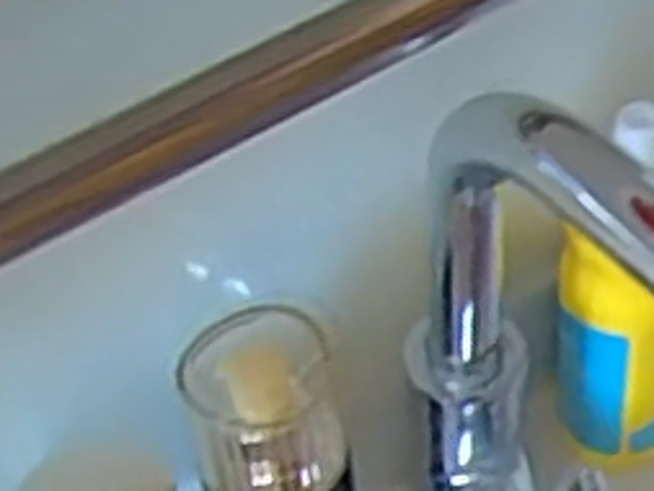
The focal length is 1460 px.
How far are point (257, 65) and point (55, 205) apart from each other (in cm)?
5.5

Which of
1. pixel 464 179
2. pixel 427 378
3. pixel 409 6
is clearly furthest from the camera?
pixel 427 378

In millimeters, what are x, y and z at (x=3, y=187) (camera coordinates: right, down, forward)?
(-67, -12, 311)

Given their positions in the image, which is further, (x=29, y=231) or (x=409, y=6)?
(x=409, y=6)

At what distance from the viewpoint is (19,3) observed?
38.4 centimetres

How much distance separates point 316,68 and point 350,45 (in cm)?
1.0

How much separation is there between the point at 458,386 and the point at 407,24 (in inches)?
6.32

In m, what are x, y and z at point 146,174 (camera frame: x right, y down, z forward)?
(-0.039, -0.015, 0.324)

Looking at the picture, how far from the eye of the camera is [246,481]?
43.4 cm

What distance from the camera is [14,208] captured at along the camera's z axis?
0.31m

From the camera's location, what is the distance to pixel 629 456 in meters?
0.57

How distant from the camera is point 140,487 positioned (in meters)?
0.42

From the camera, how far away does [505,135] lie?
1.243ft

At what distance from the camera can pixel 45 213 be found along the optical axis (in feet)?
1.03

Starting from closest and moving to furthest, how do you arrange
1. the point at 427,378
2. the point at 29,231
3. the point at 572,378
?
the point at 29,231 < the point at 427,378 < the point at 572,378

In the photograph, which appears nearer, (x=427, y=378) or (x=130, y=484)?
(x=130, y=484)

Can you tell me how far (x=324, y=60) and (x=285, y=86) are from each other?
1.2 centimetres

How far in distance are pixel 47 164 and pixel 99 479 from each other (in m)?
0.13

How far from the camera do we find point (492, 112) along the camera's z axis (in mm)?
383

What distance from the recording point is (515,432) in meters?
0.49

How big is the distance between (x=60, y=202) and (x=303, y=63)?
6.4 cm

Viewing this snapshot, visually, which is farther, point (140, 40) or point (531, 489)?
point (531, 489)

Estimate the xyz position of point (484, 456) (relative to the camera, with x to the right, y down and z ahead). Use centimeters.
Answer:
(5.3, 7.1, 49.2)
